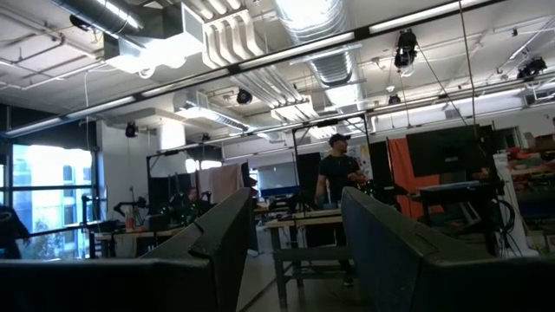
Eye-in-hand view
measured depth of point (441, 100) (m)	3.63
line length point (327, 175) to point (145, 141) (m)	3.64
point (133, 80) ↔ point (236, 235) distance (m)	4.12
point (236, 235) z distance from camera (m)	0.08
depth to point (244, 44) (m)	2.70
